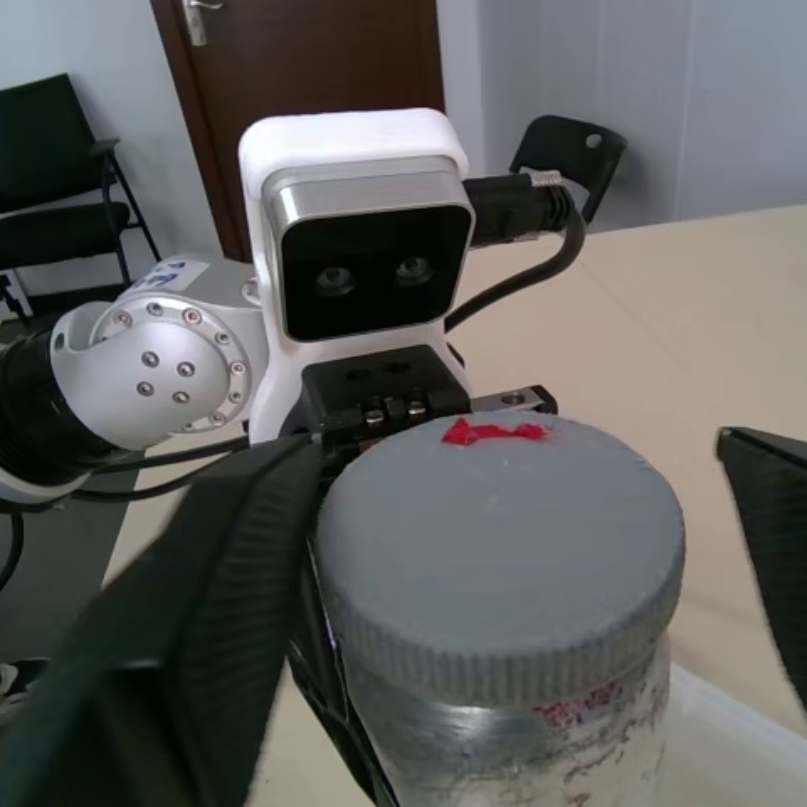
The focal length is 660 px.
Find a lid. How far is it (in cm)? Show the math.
Location: (501, 570)
Edges: (321, 568), (683, 550)
Apparent span = sqrt((683 - 321)**2 + (568 - 550)**2) = 362 px
Actual span ~ 4.5 cm
Distance = focal length * actual span / apparent span = 660 * 4.5 / 362 = 8.2 cm
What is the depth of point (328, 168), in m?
0.135
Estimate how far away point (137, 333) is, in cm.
22.7
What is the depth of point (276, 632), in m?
0.078
